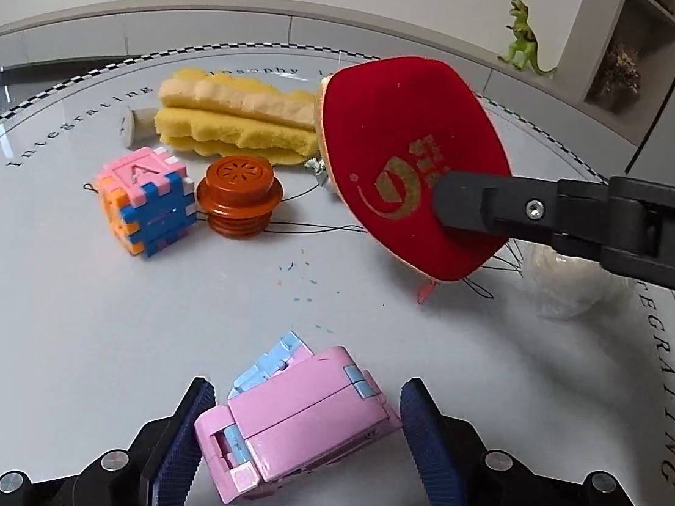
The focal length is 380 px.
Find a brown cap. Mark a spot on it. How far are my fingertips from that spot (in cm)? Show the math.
Where the fingertips would meet: at (308, 402), depth ≈ 13.1 cm
Brown cap: at (240, 197), depth ≈ 17.2 cm
Forward = object depth - fingertip depth = 17.2 - 13.1 = 4.1 cm
Right of the fingertips ≈ -3.3 cm
Down from the fingertips ≈ -8.5 cm
Distance = √(forward² + right² + down²) = √(4.1² + (-3.3)² + (-8.5)²) = 10.0 cm
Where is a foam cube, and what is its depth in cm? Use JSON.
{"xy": [139, 206], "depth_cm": 15.5}
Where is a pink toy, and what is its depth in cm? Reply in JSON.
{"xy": [295, 426], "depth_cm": 8.4}
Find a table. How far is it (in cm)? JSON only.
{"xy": [32, 310], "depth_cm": 14.5}
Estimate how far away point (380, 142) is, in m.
0.123
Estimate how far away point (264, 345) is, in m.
0.154
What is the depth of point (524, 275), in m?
0.206
